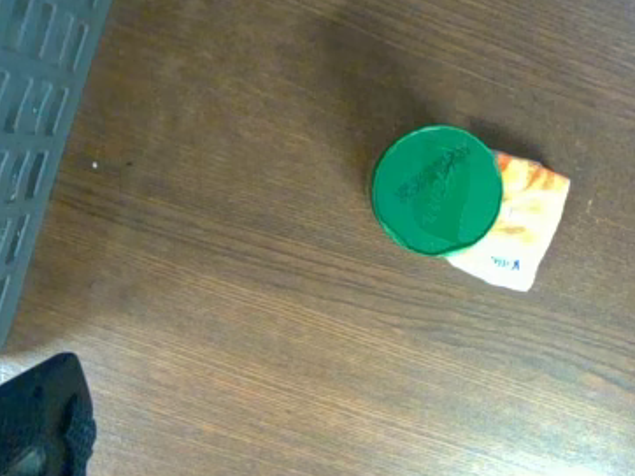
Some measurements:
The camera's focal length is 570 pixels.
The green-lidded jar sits 28.6 cm from the camera.
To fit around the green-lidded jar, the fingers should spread 6.6 cm.
